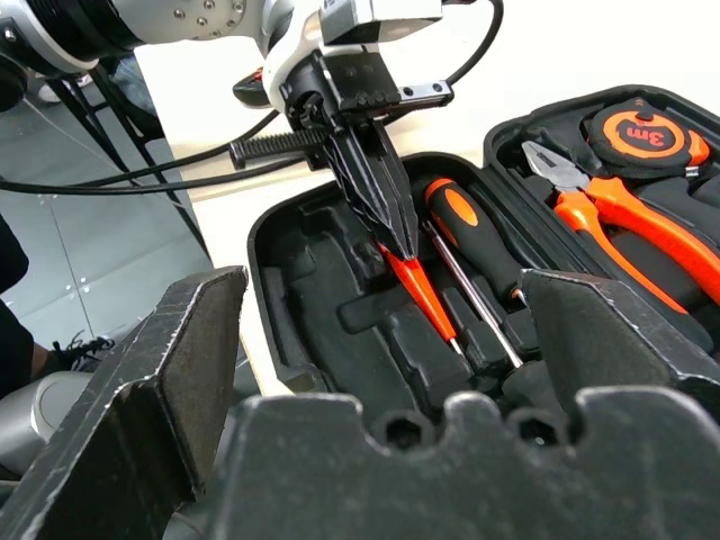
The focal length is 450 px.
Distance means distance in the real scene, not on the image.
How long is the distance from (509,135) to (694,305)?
0.448ft

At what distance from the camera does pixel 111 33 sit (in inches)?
8.81

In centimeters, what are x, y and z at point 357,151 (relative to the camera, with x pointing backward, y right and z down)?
(-21.0, 0.1, -5.5)

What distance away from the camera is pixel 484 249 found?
22.5cm

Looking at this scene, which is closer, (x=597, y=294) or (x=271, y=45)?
(x=597, y=294)

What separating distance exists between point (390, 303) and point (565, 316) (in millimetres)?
148

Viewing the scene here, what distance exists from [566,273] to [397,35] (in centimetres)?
15.9

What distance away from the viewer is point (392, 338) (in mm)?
209

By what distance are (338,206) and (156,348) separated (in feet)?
0.643

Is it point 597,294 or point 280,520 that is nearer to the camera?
point 280,520

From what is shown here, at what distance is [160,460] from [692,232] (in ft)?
0.832

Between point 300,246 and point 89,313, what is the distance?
111.2 cm

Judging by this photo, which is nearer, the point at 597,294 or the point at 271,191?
the point at 597,294

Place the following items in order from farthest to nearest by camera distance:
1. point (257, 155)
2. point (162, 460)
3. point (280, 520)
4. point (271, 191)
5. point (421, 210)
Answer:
point (271, 191) > point (421, 210) > point (257, 155) > point (162, 460) > point (280, 520)

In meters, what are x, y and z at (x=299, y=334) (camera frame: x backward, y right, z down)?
(-0.213, -0.027, 0.032)

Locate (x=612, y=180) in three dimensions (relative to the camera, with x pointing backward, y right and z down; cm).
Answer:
(-24.5, 14.2, -4.8)

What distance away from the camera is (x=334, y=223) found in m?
0.253

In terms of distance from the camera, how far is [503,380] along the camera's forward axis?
7.58 inches

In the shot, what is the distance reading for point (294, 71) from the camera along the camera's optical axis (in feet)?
0.696

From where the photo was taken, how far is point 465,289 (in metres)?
0.220

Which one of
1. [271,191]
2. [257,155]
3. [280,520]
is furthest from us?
[271,191]

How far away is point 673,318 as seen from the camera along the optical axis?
0.192 meters

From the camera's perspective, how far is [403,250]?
0.695 feet
